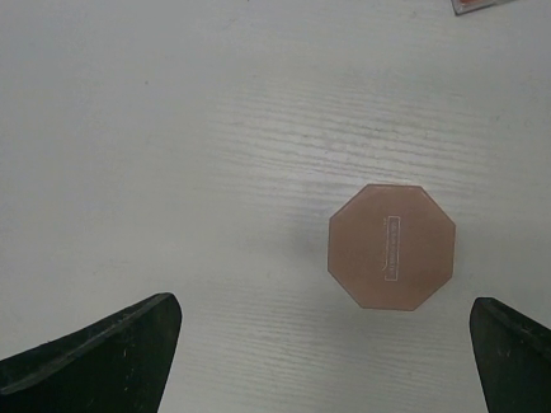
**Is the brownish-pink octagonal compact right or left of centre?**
right

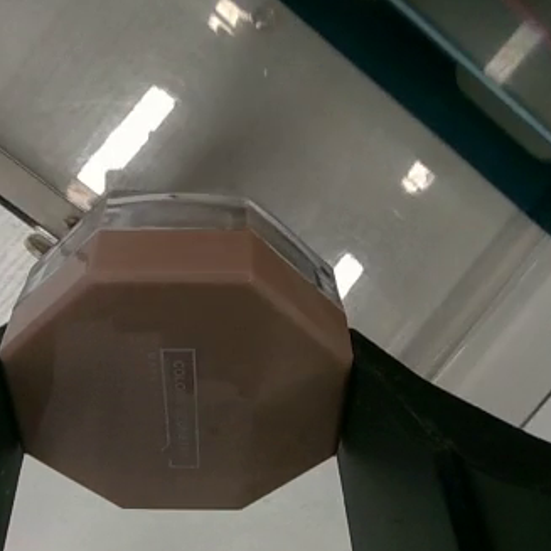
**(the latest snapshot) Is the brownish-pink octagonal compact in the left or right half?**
left

